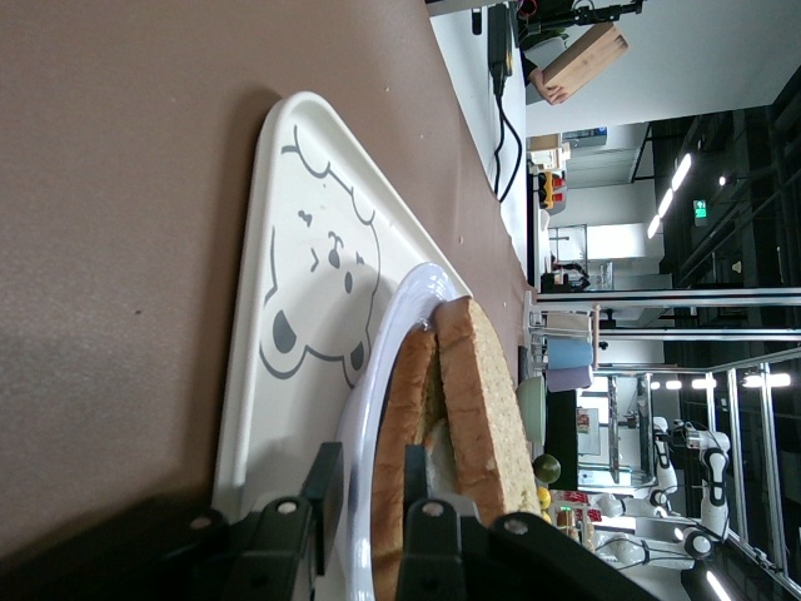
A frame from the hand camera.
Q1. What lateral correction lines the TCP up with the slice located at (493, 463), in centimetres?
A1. Right: 4.9 cm.

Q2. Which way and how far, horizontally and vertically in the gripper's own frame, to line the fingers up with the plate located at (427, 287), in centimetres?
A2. Right: 2.2 cm and up: 6.4 cm.

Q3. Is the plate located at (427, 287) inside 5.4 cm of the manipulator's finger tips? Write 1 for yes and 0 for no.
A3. 0

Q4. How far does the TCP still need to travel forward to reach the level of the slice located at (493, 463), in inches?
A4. 1.9 in.

